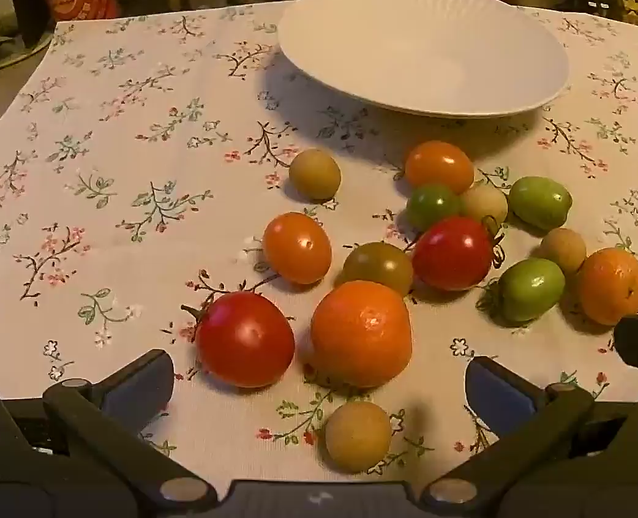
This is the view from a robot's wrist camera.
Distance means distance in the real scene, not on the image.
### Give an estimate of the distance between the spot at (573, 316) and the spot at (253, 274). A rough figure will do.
Just about 162 millimeters.

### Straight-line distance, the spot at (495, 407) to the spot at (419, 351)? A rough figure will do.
It comes to 86 millimeters.

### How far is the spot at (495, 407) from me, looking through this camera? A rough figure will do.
Approximately 113 millimeters.

